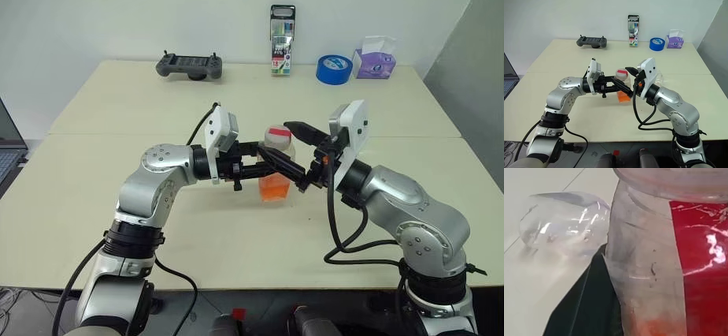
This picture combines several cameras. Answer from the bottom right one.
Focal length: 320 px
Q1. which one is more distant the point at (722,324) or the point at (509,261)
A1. the point at (509,261)

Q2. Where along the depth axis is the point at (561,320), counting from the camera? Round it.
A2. 0.07 m

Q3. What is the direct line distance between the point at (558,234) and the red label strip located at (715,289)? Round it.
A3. 0.26 m

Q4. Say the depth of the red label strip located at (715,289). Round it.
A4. 0.06 m

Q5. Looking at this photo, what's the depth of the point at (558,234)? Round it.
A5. 0.31 m

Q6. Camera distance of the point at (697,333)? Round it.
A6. 0.06 m

